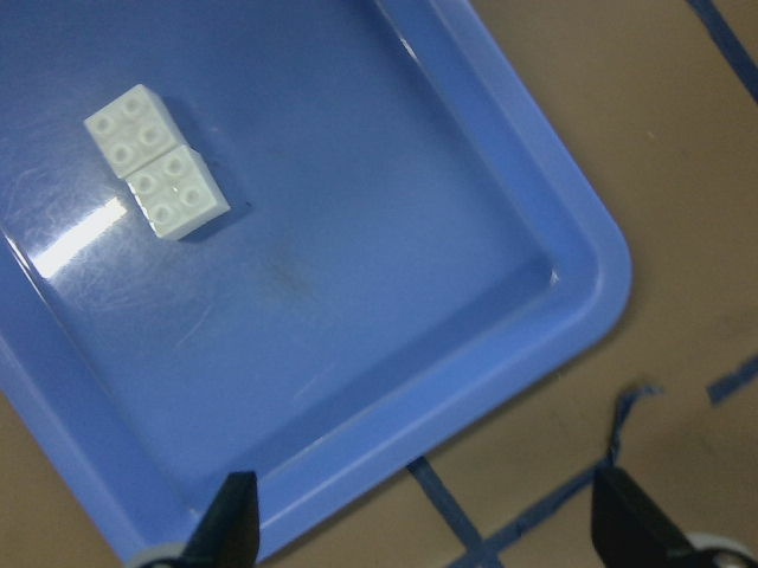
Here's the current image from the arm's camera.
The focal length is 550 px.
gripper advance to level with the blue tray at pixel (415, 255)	4.4 in
